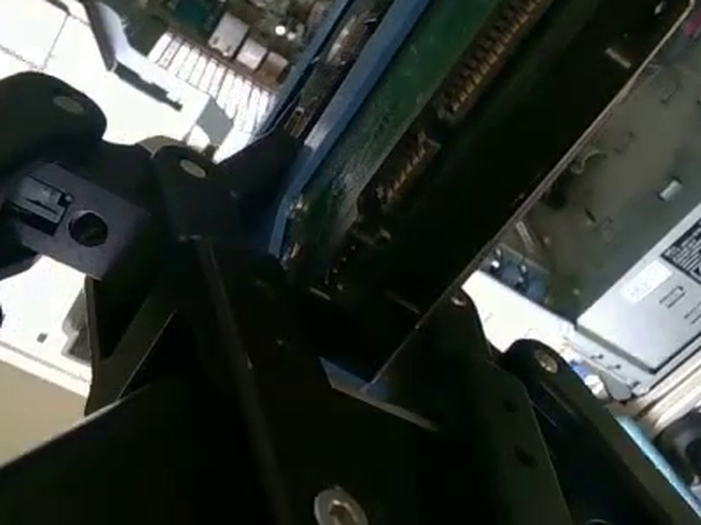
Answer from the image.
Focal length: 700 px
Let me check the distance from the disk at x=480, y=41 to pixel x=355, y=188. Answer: approximately 3.1 cm
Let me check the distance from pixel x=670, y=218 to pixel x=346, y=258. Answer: approximately 31.6 cm
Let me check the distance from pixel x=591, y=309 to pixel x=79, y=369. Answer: approximately 45.1 cm
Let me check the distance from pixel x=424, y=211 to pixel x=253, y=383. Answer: approximately 4.6 cm
